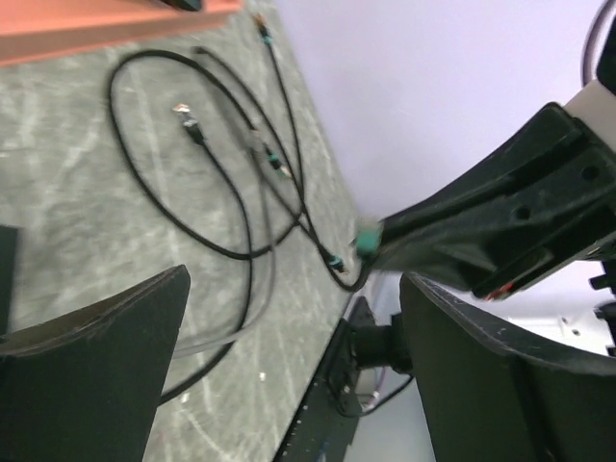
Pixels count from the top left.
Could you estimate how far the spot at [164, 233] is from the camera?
13.3 in

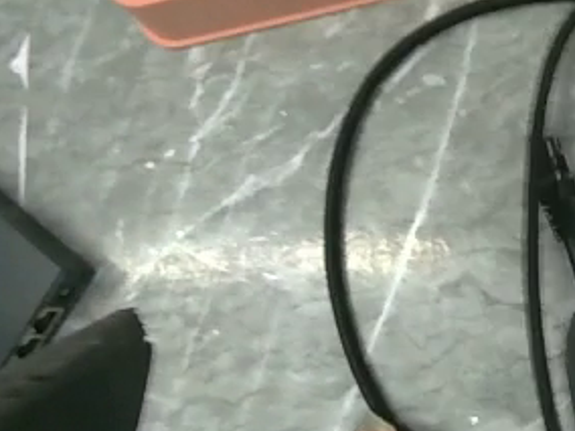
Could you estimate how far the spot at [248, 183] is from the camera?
13.7 in

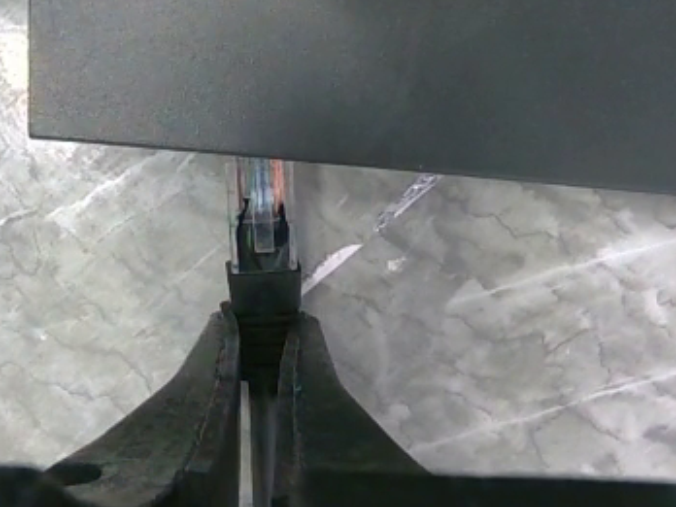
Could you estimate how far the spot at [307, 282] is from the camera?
5.9 in

